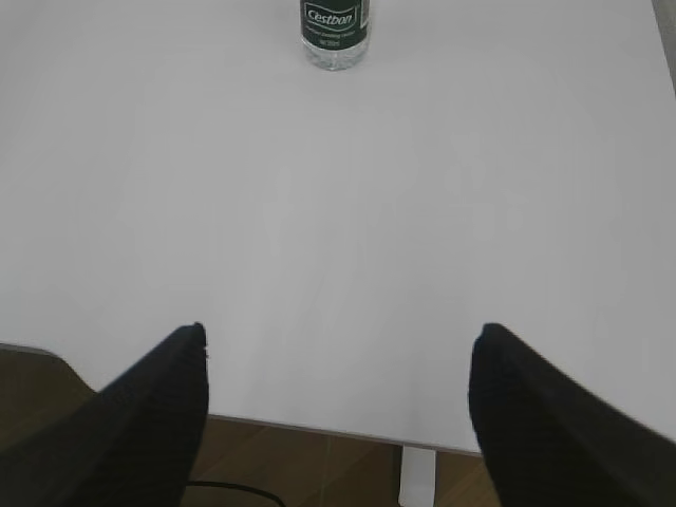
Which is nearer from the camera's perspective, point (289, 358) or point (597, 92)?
point (289, 358)

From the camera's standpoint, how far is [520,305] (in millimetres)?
348

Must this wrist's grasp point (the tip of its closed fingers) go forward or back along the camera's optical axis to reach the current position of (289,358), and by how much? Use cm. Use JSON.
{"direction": "forward", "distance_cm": 20.8}

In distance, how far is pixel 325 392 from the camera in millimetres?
319

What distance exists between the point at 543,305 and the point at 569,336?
25mm

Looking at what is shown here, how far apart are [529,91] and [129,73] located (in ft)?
1.123

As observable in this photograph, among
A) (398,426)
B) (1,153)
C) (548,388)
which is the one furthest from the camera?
(1,153)

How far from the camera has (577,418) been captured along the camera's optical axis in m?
0.078

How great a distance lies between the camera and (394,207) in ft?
1.265

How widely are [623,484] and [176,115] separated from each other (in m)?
0.422

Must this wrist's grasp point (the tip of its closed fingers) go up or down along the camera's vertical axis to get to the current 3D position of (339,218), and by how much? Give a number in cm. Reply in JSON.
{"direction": "up", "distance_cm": 3.7}

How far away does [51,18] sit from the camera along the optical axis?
1.578ft

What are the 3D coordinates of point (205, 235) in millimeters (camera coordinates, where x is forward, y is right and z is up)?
(373, -97, -1)

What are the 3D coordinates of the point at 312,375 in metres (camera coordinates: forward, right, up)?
(0.324, -0.018, -0.088)

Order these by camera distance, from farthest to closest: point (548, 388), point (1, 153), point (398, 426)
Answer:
point (1, 153)
point (398, 426)
point (548, 388)

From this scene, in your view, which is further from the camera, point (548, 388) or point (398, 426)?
point (398, 426)

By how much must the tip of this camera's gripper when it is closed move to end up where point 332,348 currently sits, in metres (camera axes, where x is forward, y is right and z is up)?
(0.212, -0.004, -0.048)

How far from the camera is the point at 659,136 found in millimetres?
419

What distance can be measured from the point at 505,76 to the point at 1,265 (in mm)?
418

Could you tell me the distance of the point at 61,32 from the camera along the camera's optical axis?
1.551 ft

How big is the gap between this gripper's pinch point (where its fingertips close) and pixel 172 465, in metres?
0.042

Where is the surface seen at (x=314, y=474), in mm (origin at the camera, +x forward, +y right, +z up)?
(1014, -51, -468)

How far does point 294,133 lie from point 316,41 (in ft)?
0.267

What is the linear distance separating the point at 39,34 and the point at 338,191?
318 mm

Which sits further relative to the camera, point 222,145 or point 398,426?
point 222,145

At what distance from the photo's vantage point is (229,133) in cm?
41.8

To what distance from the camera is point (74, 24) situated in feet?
1.566
